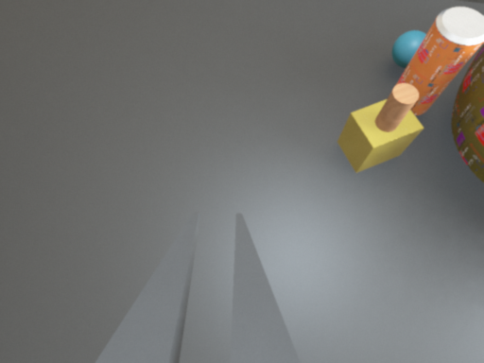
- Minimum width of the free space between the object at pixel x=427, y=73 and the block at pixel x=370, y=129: 34 millimetres
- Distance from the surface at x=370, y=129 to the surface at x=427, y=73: 97 millimetres
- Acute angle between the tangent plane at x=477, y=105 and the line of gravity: 5°
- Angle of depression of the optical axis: 67°
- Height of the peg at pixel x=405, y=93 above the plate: 52 millimetres
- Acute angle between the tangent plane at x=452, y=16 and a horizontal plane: 0°
